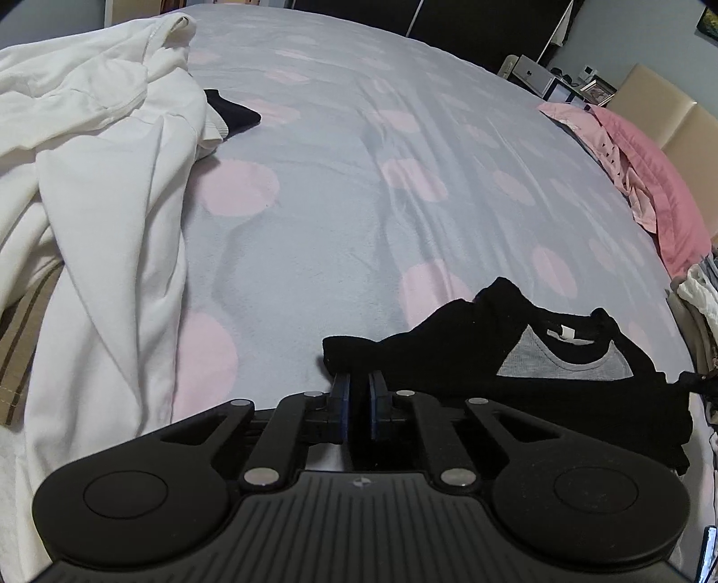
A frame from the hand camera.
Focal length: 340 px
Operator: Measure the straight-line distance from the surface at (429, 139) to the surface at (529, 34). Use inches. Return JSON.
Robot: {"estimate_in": 85.3}
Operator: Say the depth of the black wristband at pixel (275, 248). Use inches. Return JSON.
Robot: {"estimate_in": null}
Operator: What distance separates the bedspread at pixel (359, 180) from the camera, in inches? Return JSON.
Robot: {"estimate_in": 11.3}
